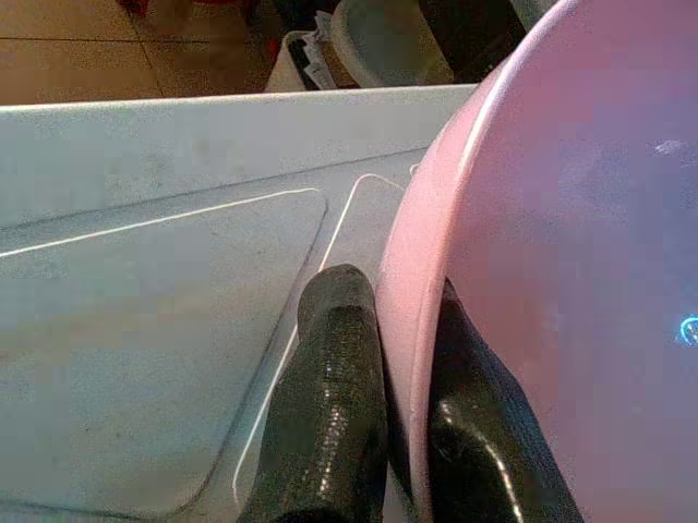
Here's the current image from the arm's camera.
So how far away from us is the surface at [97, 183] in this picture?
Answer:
10.0cm
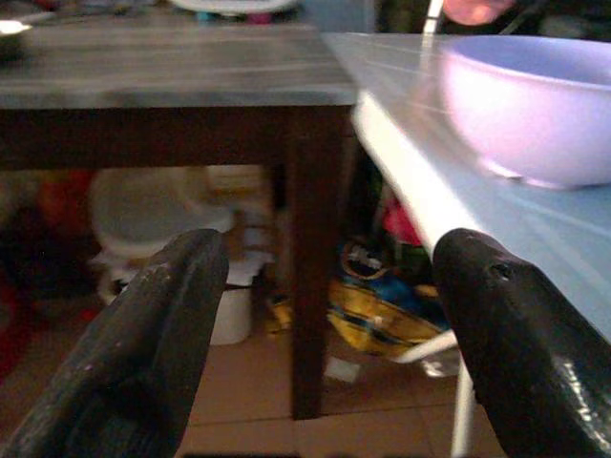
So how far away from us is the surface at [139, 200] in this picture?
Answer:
89.3cm
